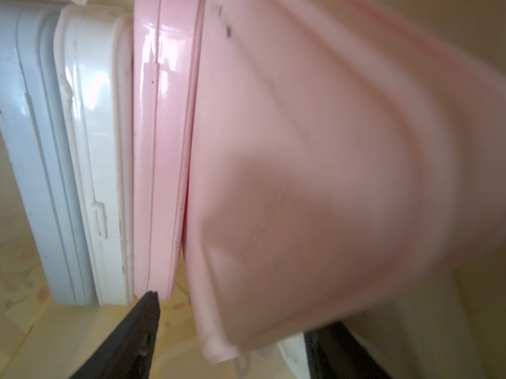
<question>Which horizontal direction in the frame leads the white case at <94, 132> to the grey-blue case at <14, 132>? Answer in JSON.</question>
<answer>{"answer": "left"}</answer>
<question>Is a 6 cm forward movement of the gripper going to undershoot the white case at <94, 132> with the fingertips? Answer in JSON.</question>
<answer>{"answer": false}</answer>
